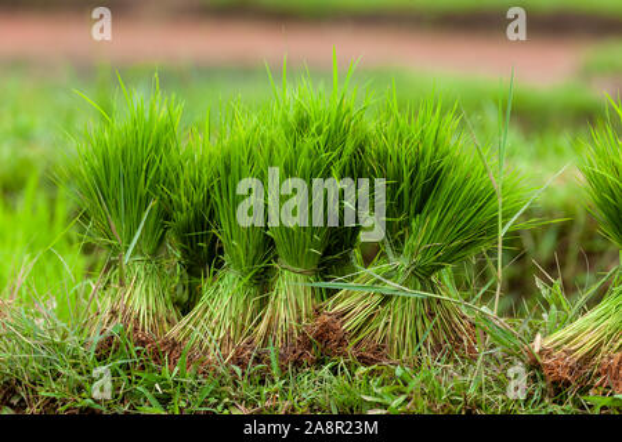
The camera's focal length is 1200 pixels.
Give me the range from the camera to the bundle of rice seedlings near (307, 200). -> approx. 1.4 m
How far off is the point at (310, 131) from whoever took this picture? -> approx. 1.4 m
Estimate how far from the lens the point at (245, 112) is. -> approx. 1.4 m
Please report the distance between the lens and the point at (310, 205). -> approx. 1.4 m
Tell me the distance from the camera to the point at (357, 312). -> approx. 1.4 m
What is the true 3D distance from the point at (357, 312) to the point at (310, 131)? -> approx. 0.2 m
